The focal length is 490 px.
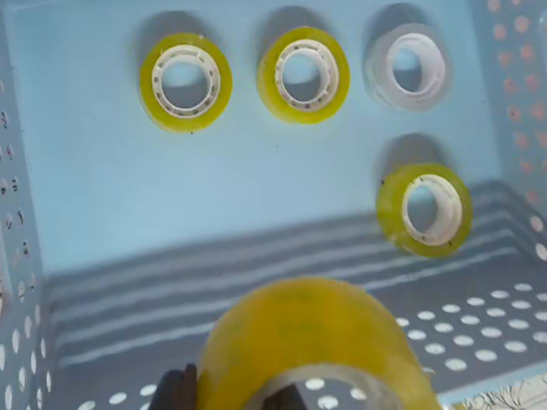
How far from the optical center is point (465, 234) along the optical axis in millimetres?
286

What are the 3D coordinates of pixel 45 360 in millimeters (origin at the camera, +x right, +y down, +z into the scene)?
(-111, 68, 244)

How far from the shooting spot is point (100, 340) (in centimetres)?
26.5

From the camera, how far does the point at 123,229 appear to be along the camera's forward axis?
262 mm

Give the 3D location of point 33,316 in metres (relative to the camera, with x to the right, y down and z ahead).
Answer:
(-0.112, 0.047, 0.231)

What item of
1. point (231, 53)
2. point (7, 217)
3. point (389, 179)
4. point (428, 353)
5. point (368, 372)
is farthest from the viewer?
point (389, 179)

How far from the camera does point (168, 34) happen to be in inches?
10.08

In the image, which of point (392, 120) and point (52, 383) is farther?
point (392, 120)

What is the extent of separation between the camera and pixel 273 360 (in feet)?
0.296

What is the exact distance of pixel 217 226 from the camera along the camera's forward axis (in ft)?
0.896

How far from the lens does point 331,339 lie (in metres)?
0.093

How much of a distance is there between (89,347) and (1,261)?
76 millimetres

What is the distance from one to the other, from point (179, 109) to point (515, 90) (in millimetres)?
185

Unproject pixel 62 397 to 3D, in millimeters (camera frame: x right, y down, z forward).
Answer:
(-103, 85, 249)

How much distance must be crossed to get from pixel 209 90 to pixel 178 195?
5.6cm

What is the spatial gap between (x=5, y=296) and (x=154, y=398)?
14.8cm

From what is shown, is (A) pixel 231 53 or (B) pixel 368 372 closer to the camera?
(B) pixel 368 372

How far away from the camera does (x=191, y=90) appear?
262 millimetres

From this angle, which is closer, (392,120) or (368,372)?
(368,372)

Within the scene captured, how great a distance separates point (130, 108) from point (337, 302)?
192 mm

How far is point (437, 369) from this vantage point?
0.232m

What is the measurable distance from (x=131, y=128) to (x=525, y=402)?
0.901 ft

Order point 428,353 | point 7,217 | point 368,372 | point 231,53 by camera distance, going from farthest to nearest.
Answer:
1. point 231,53
2. point 428,353
3. point 7,217
4. point 368,372
